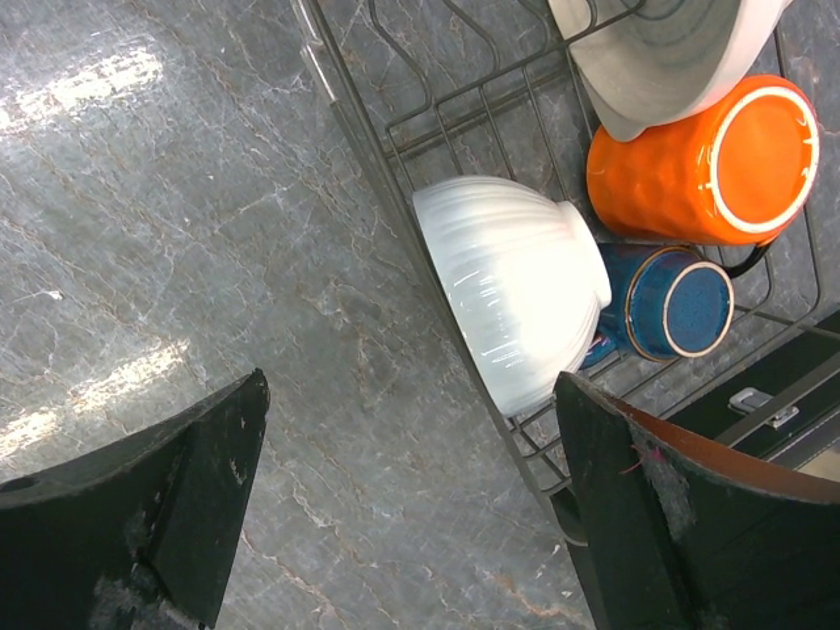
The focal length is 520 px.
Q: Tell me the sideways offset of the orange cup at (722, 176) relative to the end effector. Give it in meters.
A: 0.150 meters right to line up with the orange cup at (722, 176).
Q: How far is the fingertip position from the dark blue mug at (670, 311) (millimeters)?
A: Approximately 170 millimeters.
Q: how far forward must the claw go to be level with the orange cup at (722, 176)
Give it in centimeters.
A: Roughly 12.8 centimeters.
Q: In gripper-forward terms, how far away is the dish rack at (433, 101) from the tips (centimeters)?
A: 20.6 centimeters along the approach axis.
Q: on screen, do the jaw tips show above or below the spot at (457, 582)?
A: The jaw tips appear above the spot at (457, 582) in the camera image.
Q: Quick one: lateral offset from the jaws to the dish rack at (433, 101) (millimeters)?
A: I'd say 13 millimeters right.
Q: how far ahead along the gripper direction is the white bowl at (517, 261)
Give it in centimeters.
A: 6.7 centimeters along the approach axis.
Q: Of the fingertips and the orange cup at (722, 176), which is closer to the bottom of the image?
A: The fingertips are nearer the bottom of the image than the orange cup at (722, 176).
